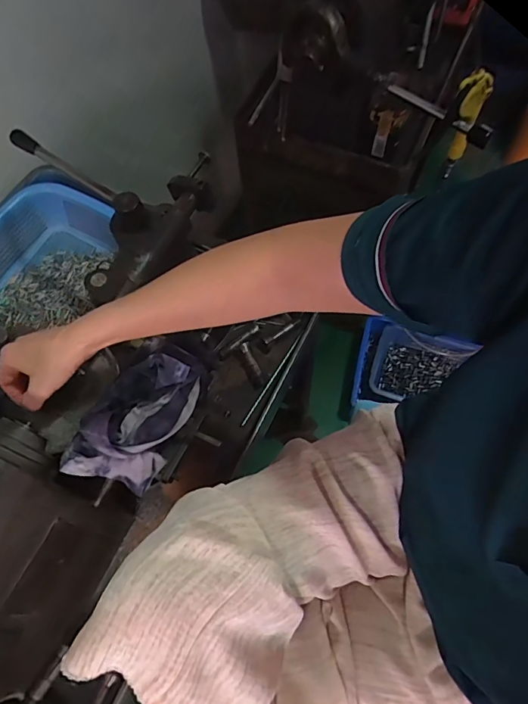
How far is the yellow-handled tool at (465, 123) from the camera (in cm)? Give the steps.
Opposite edges: (490, 73), (441, 180)
True size across the view ≈ 16.4 cm
Size in pixels = √((490 − 441)² + (180 − 73)²) = 118 px
Focal length ≈ 450 px
Distance from the camera = focal length × true size / size in pixels = 450 × 16.4 / 118 = 62.5 cm
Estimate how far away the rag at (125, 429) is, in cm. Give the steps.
Opposite edges: (171, 344), (96, 477)
True size across the view ≈ 15.6 cm
Size in pixels = √((171 − 96)² + (477 − 344)²) = 153 px
Distance from the camera = focal length × true size / size in pixels = 450 × 15.6 / 153 = 45.9 cm
